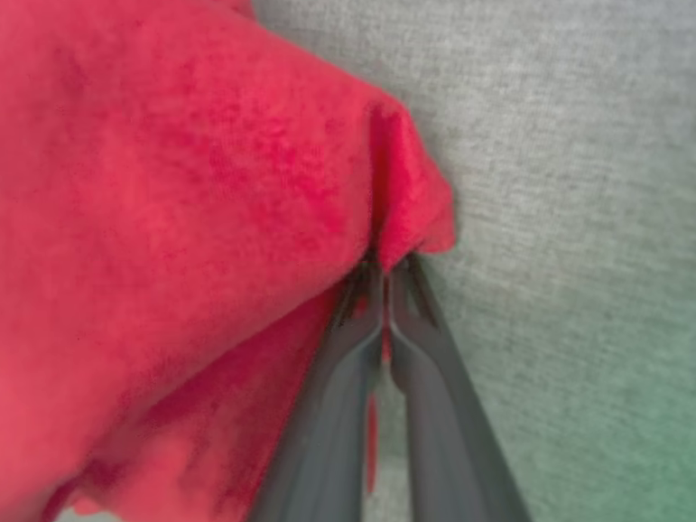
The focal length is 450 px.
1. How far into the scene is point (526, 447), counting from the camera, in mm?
About 88 millimetres.
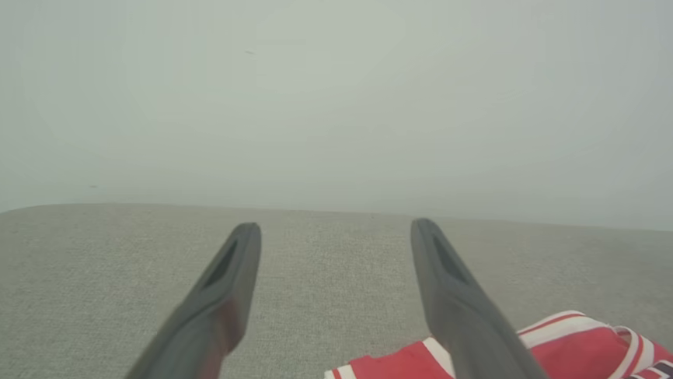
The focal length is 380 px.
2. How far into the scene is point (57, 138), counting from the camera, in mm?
About 608 millimetres.
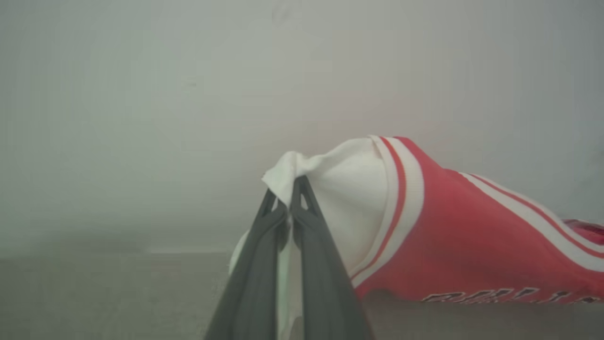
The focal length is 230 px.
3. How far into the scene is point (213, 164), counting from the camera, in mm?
About 358 millimetres.
